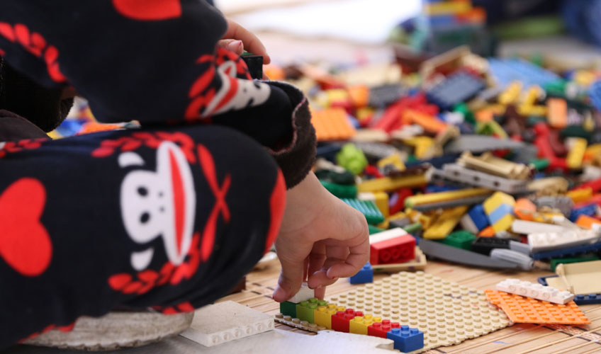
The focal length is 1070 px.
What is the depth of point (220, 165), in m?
0.447
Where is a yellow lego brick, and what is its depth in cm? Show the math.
Location: (392, 183)
Opposite edges: (357, 187), (427, 179)
Apparent size = sqrt((427 - 357)^2 + (187 - 179)^2) = 70 px
True size ≈ 5.1 cm
Depth = focal length * true size / apparent size = 1070 * 5.1 / 70 = 78.0 cm
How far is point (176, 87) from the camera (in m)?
0.448
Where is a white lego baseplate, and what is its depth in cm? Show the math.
Location: (535, 291)
Opposite edges: (497, 284), (573, 299)
Apparent size = sqrt((573 - 497)^2 + (299 - 284)^2) = 77 px
True size ≈ 4.2 cm
Depth = focal length * true size / apparent size = 1070 * 4.2 / 77 = 58.4 cm
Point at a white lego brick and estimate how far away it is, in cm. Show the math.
Location: (226, 323)
Opposite edges: (181, 334), (273, 318)
Apparent size = sqrt((273 - 181)^2 + (334 - 318)^2) = 93 px
True size ≈ 4.7 cm
Depth = focal length * true size / apparent size = 1070 * 4.7 / 93 = 54.1 cm
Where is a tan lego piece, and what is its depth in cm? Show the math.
Location: (404, 265)
Opposite edges: (373, 271), (425, 259)
Apparent size = sqrt((425 - 373)^2 + (271 - 259)^2) = 53 px
True size ≈ 3.2 cm
Depth = focal length * true size / apparent size = 1070 * 3.2 / 53 = 64.6 cm
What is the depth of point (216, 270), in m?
0.453
